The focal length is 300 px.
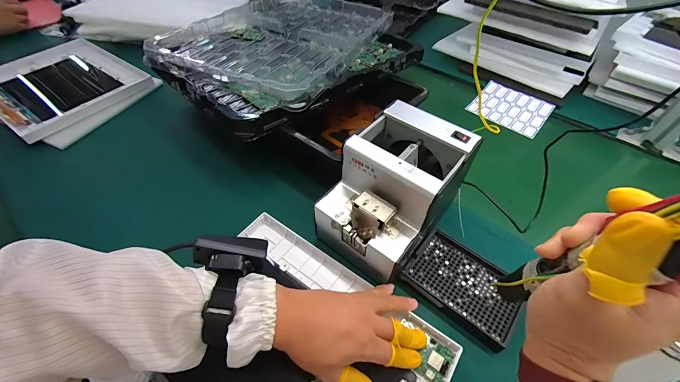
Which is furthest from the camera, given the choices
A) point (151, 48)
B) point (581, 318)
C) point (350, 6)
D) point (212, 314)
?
point (350, 6)

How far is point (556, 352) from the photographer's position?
18.9cm

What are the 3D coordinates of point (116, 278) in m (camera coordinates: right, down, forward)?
(-0.180, 0.070, 0.239)

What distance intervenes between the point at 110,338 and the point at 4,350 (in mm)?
57

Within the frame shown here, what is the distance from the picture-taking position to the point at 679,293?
15.7 cm

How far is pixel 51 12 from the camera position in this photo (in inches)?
57.37

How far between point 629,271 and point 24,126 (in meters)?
0.948

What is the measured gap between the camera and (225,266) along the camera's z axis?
282 mm

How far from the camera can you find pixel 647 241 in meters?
0.137

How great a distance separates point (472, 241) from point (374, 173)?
0.197 meters

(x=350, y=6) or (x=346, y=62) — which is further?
(x=350, y=6)

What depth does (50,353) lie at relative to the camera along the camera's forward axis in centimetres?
20.5

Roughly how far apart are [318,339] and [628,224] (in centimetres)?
24.2

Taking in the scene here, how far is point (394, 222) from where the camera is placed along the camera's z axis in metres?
0.358

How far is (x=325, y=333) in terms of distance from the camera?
28.1cm

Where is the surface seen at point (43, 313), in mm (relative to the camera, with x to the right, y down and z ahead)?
(-203, 84, 205)

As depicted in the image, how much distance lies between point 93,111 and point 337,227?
0.648m

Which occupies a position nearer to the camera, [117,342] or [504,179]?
[117,342]

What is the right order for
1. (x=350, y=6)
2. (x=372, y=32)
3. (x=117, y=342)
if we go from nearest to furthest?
1. (x=117, y=342)
2. (x=372, y=32)
3. (x=350, y=6)

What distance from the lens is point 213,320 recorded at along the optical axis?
0.846 feet

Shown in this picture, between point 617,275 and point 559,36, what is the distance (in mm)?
686

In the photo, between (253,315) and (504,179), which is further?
(504,179)

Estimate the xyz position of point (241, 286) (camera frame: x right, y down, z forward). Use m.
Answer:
(-0.091, 0.089, 0.277)
